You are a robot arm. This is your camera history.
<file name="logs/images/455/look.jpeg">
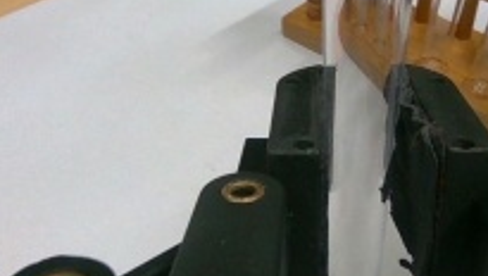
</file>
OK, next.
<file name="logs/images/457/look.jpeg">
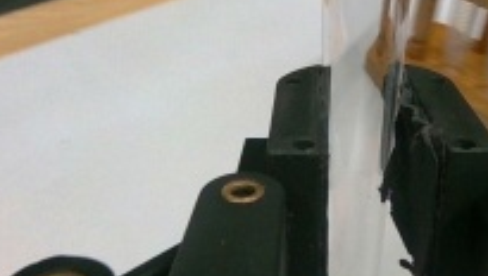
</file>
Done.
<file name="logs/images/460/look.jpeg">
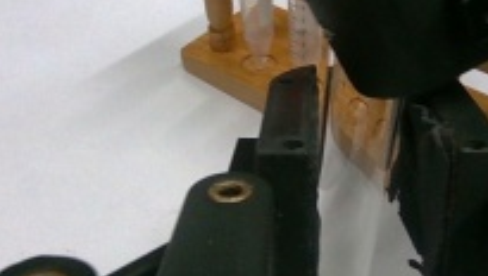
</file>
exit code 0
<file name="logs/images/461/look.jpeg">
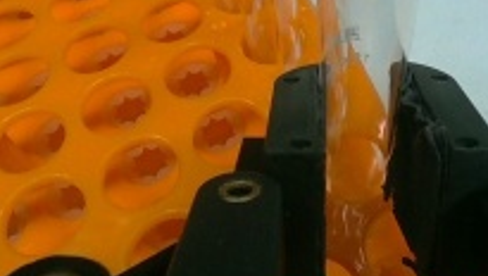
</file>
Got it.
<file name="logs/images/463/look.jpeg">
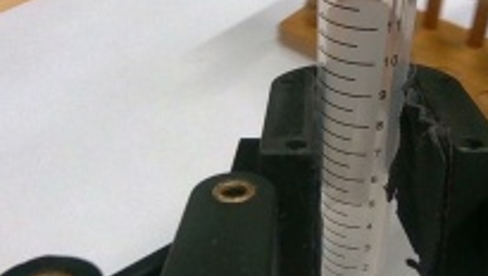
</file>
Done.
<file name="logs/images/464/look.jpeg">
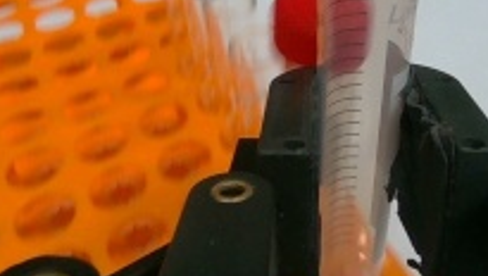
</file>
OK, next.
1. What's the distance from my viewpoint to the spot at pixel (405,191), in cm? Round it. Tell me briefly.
It's about 9 centimeters away.
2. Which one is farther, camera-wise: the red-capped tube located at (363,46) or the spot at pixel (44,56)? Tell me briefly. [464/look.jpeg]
The spot at pixel (44,56) is further.
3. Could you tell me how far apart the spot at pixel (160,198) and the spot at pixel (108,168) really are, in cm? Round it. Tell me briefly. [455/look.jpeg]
roughly 4 centimeters
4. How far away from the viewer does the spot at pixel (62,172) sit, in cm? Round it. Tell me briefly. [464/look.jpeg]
18 centimeters, roughly.
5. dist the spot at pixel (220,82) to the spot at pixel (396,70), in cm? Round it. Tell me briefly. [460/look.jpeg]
Somewhere around 21 centimeters.
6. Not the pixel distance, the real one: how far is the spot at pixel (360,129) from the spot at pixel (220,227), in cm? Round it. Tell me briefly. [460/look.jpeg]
The distance is about 3 centimeters.
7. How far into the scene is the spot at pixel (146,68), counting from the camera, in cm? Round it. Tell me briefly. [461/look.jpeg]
14 centimeters.
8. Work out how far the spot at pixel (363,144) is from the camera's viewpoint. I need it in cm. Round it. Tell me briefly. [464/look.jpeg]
9 centimeters or so.
